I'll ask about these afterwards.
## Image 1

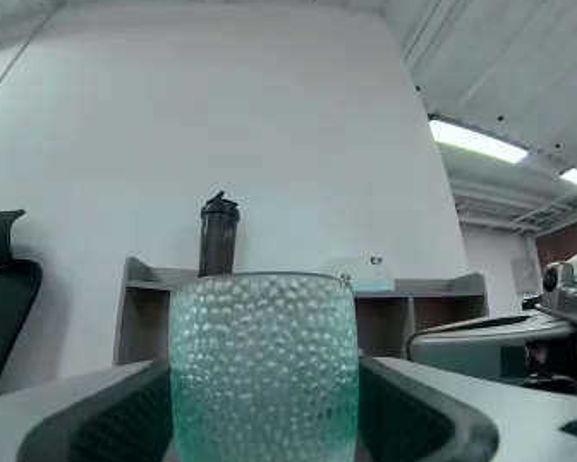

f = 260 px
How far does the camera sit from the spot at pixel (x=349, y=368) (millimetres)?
about 74 mm
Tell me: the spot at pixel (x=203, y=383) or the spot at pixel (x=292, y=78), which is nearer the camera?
the spot at pixel (x=203, y=383)
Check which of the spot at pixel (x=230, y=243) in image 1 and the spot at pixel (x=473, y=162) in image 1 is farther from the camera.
the spot at pixel (x=473, y=162) in image 1
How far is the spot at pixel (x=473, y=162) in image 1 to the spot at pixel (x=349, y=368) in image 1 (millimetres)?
about 3420 mm
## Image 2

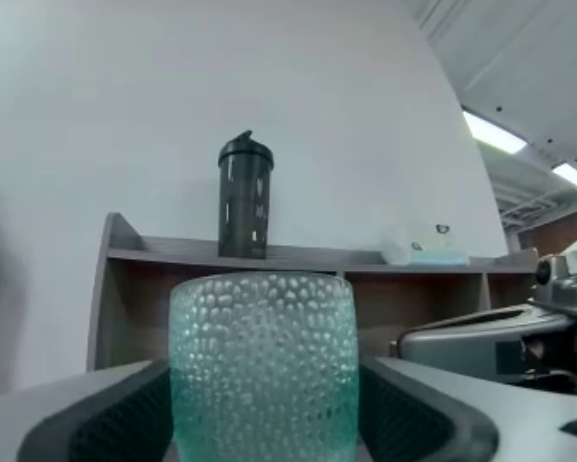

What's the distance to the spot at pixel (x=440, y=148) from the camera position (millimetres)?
about 712 mm
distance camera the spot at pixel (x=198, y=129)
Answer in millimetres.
about 513 mm
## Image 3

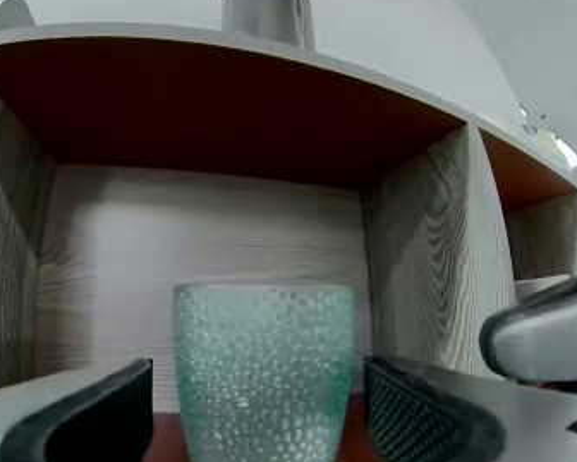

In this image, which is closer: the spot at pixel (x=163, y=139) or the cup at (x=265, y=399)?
the cup at (x=265, y=399)
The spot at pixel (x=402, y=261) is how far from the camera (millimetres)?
about 214 mm
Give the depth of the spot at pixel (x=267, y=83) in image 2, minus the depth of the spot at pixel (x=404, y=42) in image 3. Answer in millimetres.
186 mm
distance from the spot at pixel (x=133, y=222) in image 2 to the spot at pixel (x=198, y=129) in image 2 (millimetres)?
about 241 mm
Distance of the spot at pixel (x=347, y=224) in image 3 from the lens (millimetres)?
about 260 mm
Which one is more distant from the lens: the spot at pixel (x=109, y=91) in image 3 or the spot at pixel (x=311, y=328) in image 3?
the spot at pixel (x=109, y=91) in image 3
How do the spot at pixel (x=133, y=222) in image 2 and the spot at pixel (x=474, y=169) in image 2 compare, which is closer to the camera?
the spot at pixel (x=133, y=222) in image 2
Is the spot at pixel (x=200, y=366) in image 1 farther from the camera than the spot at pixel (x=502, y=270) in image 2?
no
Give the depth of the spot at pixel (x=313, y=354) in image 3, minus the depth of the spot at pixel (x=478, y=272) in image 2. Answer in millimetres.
-361 mm
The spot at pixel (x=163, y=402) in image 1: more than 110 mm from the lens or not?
no
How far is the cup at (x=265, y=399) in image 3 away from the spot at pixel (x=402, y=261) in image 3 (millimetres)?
about 186 mm
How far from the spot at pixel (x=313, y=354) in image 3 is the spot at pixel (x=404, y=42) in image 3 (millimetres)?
about 578 mm
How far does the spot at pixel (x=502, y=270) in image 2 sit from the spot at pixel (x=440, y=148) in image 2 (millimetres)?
about 419 mm
